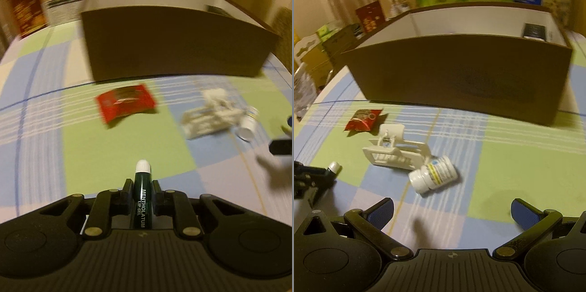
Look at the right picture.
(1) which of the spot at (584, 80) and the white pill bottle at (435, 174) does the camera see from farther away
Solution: The spot at (584, 80)
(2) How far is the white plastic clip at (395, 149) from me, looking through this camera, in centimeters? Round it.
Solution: 19 centimeters
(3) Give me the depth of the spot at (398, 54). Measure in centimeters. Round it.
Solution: 21 centimeters
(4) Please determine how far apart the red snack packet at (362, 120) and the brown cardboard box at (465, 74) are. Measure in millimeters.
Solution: 171 millimeters
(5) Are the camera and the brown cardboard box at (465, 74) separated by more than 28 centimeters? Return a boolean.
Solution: False
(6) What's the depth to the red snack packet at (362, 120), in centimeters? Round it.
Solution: 27 centimeters
